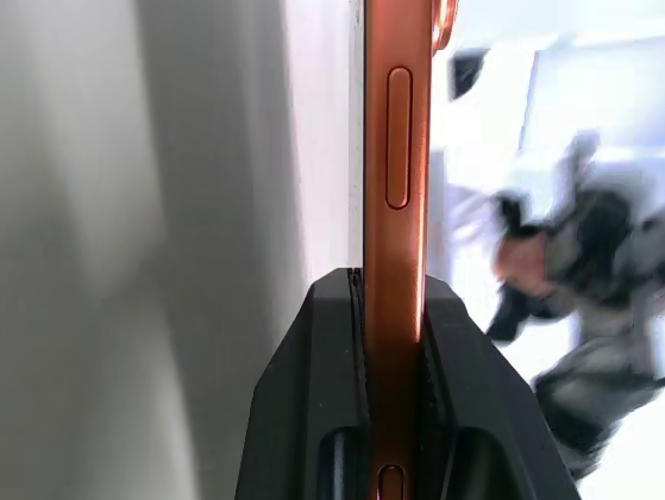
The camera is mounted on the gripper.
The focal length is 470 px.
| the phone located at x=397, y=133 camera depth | 64 millimetres. |
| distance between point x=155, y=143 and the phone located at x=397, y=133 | 51 millimetres. |
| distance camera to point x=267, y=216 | 138 millimetres. |
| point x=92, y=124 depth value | 77 millimetres. |
